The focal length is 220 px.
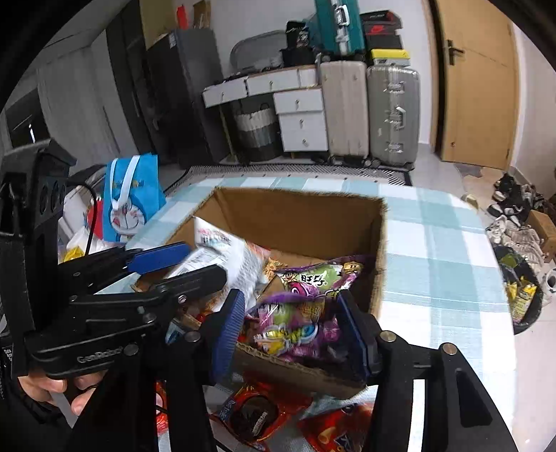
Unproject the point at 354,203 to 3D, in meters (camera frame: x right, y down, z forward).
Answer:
(0.076, -0.023, 0.209)

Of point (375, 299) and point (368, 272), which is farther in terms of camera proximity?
point (368, 272)

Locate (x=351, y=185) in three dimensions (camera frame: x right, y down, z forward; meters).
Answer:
(0.155, -0.087, 0.443)

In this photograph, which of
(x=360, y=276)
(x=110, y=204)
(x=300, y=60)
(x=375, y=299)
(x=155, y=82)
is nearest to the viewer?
(x=375, y=299)

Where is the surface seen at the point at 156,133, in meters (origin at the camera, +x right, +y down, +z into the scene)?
(-1.501, -1.160, 2.231)

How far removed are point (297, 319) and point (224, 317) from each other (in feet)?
0.243

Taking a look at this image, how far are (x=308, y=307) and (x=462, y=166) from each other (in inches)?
85.51

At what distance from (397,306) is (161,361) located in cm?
24.7

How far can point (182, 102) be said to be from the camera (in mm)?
1764

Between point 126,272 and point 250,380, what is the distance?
0.484 ft

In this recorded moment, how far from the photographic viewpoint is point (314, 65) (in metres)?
1.289

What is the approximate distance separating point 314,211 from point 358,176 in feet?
4.673

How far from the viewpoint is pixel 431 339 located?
17.3 cm

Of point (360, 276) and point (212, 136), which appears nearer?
point (360, 276)

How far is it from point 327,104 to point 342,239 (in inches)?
60.34

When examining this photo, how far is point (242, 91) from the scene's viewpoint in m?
1.582

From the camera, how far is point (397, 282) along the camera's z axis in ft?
0.803

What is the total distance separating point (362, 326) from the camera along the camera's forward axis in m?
0.081

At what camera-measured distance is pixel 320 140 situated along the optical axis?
166.6cm

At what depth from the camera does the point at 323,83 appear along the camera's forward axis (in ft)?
4.362

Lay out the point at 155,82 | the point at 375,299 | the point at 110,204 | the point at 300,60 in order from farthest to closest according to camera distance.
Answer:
the point at 155,82 → the point at 300,60 → the point at 110,204 → the point at 375,299

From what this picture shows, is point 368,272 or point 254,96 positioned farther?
point 254,96

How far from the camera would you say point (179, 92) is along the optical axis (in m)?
1.690
